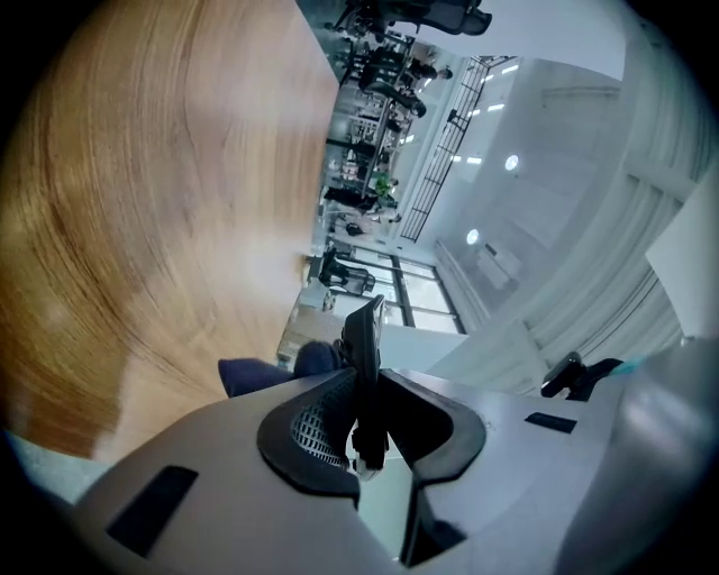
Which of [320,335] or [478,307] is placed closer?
[320,335]

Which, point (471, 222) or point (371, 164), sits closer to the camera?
point (371, 164)

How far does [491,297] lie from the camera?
4.391m

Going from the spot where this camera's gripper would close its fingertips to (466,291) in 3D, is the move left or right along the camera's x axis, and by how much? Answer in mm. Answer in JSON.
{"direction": "right", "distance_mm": 3245}

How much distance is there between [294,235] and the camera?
63.0 cm

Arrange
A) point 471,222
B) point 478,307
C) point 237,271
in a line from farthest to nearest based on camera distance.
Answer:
point 471,222, point 478,307, point 237,271

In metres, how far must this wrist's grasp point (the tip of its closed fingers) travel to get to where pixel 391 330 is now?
3.482

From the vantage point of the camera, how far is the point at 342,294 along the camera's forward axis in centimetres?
424.8

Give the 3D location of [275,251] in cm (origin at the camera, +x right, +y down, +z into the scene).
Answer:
(-26.9, -10.6, 47.9)

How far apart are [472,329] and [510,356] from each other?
329.7 centimetres

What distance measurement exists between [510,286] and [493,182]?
3615mm

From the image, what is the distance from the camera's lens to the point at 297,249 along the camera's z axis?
70.7cm

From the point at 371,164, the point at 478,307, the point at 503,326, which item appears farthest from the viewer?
the point at 478,307

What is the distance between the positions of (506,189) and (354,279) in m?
5.650

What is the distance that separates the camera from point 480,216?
5.103 m

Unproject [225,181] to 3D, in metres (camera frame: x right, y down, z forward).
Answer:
(-0.210, -0.158, 0.191)

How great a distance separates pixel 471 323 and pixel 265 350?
209.10 inches

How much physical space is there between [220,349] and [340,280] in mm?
2238

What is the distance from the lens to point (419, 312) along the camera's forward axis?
15.083 ft

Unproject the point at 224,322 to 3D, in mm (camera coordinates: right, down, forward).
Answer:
(-271, 72, 271)

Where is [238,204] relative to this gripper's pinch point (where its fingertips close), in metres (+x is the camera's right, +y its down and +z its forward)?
(-0.230, -0.197, 0.135)

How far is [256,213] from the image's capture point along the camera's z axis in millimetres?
314

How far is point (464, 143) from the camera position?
14.156 ft

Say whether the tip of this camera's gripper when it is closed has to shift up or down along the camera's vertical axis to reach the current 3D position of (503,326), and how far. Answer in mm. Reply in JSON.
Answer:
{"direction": "down", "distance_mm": 385}

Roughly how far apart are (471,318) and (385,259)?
11.032 feet

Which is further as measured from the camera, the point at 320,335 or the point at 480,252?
the point at 480,252

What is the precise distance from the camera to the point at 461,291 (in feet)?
16.900
